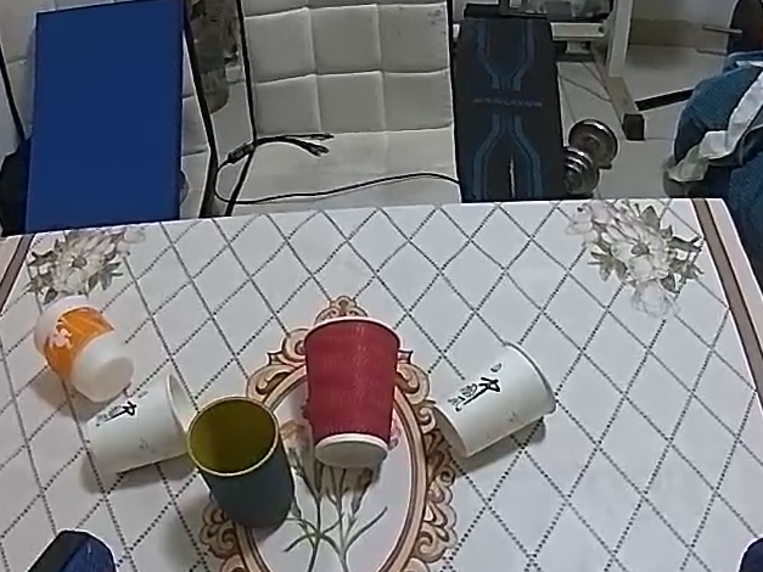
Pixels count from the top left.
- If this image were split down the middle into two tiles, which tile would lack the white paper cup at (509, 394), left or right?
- left
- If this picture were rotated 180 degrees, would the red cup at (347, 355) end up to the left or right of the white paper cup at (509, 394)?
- right
